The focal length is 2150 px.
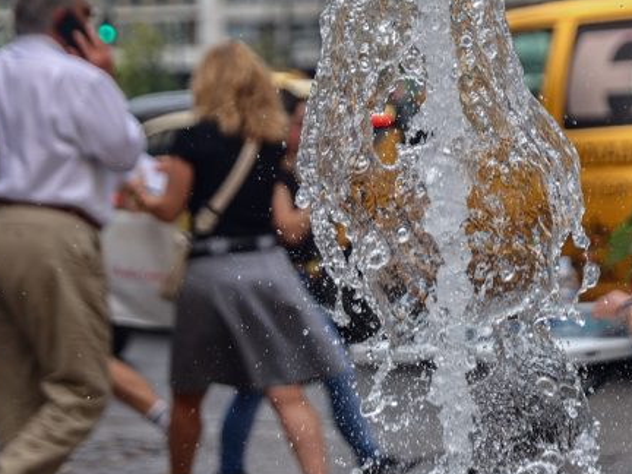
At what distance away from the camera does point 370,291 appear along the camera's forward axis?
539 cm

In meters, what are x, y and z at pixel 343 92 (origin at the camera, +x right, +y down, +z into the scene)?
(0.07, -0.36, 5.35)

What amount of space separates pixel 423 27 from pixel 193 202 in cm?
238

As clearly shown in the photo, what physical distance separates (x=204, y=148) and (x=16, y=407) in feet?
3.70

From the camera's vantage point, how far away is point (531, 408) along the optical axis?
213 inches

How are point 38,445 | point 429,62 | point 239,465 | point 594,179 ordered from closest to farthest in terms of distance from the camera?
1. point 429,62
2. point 38,445
3. point 239,465
4. point 594,179

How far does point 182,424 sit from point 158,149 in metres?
6.92

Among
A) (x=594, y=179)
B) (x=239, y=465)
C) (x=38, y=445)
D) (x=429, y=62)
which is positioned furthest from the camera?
(x=594, y=179)

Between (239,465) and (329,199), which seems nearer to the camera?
(329,199)

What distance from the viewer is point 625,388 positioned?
632 cm

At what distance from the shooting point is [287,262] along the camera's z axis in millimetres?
7275

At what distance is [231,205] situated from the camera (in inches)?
278

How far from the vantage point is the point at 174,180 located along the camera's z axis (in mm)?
7204

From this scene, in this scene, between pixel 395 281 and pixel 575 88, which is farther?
pixel 575 88

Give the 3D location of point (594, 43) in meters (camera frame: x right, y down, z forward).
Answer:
(1.48, -1.03, 11.33)

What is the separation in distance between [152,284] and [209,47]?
17.1 ft

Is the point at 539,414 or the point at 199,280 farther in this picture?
the point at 199,280

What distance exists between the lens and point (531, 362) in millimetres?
5444

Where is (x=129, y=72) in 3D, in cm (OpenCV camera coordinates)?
(-663, -585, 7649)

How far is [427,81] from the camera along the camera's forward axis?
4.86 metres

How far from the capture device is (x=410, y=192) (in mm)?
5291

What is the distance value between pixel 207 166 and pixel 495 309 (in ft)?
6.18

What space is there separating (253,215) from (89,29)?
0.81 meters
